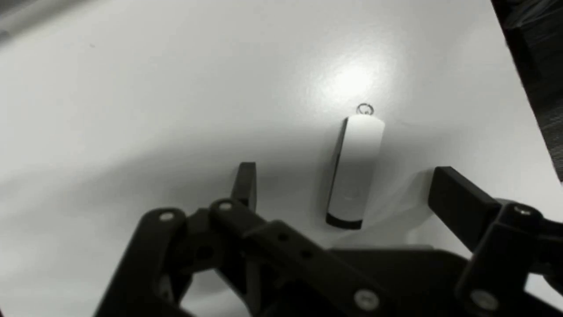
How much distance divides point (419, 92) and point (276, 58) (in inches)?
3.10

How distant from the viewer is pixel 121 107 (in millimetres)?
186

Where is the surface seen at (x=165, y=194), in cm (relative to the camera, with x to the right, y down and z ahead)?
(-6.7, 2.0, 18.6)

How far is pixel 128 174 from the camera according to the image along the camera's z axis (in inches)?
7.36

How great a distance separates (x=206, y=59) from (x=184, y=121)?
37 mm

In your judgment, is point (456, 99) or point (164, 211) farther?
point (456, 99)

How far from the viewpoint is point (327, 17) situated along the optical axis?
0.575 feet

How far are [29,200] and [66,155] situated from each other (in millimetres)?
36

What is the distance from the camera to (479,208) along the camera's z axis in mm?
124

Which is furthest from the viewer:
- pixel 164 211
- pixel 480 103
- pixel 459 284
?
pixel 480 103

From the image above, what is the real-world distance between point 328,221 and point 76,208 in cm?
14.7

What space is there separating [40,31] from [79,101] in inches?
1.88

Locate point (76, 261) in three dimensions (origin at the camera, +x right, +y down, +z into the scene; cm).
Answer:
(-12.1, 6.0, 19.1)

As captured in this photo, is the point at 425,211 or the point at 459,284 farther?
the point at 425,211

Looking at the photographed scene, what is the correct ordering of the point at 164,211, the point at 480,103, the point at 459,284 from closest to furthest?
1. the point at 459,284
2. the point at 164,211
3. the point at 480,103

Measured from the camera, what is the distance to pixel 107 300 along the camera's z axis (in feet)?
0.244

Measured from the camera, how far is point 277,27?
7.00 inches

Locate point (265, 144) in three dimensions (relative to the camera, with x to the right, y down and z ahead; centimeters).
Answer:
(-0.9, -0.9, 18.0)

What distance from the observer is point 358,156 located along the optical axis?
0.568ft

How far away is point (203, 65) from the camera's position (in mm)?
182

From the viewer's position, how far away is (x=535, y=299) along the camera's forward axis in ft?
0.258

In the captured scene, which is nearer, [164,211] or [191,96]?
[164,211]

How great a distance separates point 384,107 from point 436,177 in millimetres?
45
